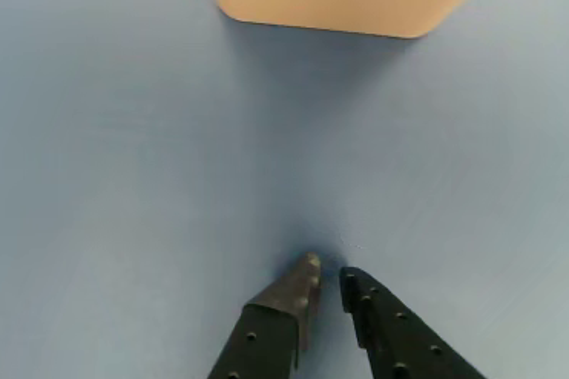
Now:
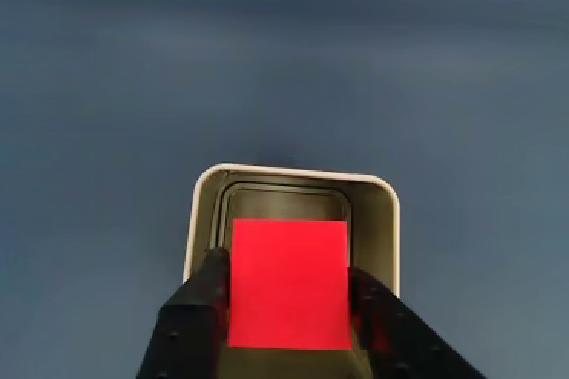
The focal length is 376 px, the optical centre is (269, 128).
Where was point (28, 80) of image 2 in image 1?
out of view
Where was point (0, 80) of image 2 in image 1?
out of view
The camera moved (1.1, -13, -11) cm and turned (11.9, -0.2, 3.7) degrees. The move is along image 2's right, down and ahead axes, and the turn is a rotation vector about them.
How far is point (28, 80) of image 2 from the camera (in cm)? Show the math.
In image 1: out of view, so can't triangulate
Estimated depth ≈ 23.1 cm
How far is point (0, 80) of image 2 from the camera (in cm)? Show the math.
In image 1: out of view, so can't triangulate
Estimated depth ≈ 23.1 cm
